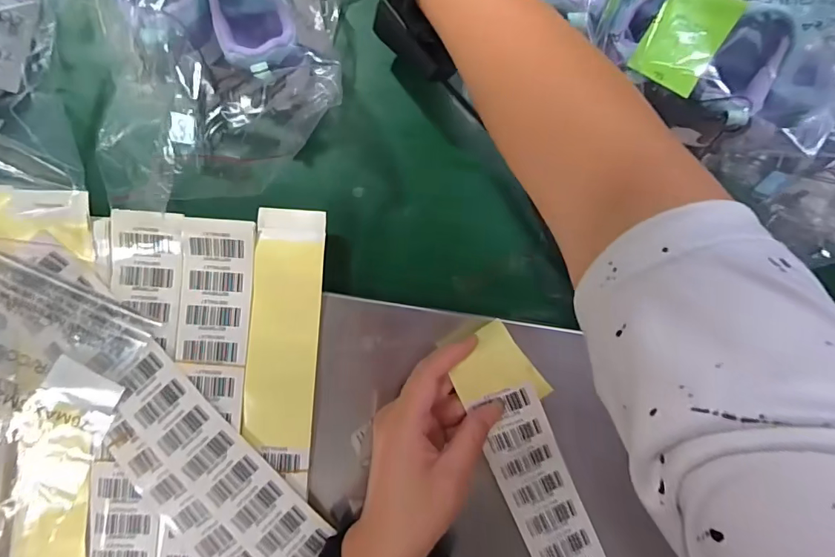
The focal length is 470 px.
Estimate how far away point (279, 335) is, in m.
0.343
